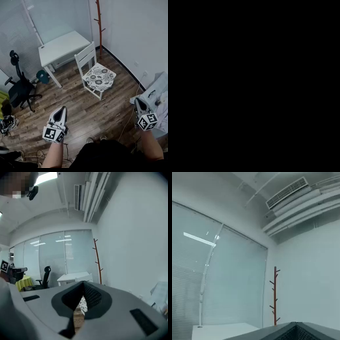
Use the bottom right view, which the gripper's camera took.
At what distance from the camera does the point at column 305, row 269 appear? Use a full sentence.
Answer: From where the picture was taken, the point at column 305, row 269 is about 1.374 metres away.
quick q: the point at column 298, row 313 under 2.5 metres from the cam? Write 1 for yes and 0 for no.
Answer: 1
